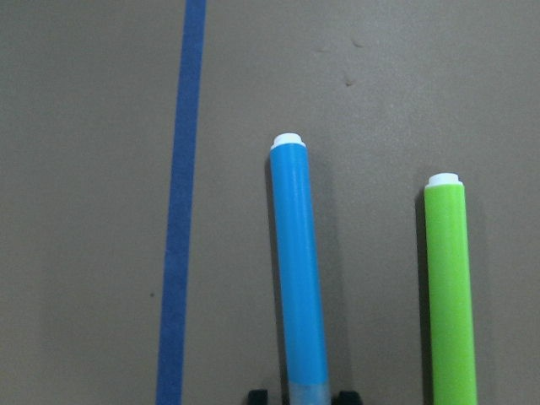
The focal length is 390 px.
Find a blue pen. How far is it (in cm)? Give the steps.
Location: (295, 229)
Edges: (280, 271), (316, 268)
Span in pixels = √((316 - 280)² + (271 - 268)²) = 36 px
Real span ≈ 1.4 cm
Distance from the camera = focal length · real span / span in pixels = 390 · 1.4 / 36 = 15.2 cm
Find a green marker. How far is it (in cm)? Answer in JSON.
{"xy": [450, 307], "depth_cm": 15.0}
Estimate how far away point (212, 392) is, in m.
0.15
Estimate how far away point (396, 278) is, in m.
0.16
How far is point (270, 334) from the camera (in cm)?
15.8
